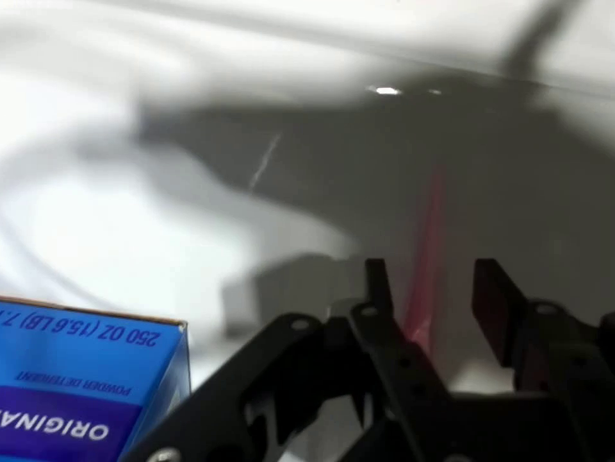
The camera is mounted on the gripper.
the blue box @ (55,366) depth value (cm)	20.4
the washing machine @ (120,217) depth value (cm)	22.0
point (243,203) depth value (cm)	21.2
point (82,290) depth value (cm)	23.3
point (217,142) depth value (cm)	20.8
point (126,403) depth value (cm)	19.1
